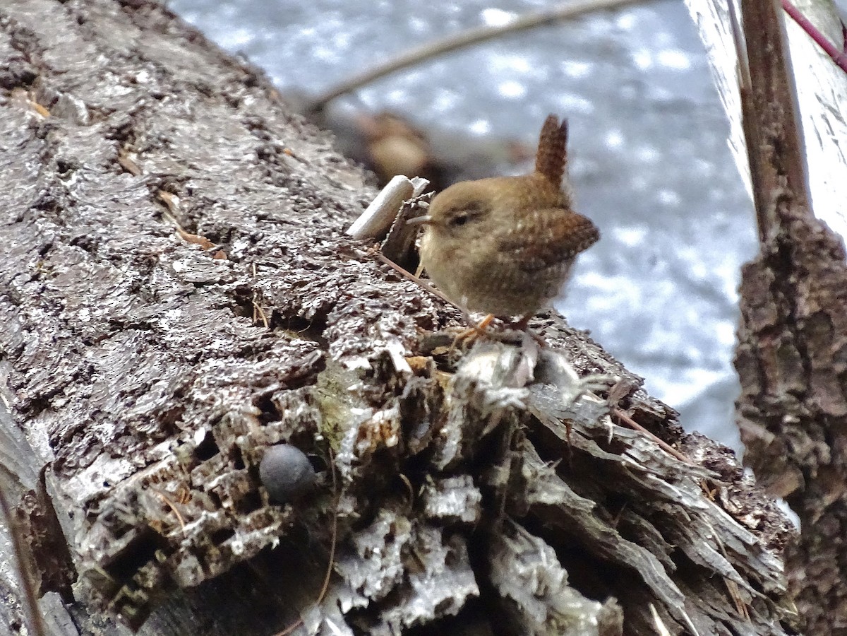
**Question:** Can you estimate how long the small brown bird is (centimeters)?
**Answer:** 9.4 centimeters.

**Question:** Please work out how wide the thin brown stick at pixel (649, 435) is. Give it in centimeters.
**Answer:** 0.2 centimeters.

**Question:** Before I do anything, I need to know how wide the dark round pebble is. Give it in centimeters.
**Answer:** 2.0 centimeters.

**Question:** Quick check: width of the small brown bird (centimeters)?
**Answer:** 6.6 centimeters.

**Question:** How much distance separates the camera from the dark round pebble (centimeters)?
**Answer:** 41.8 centimeters.

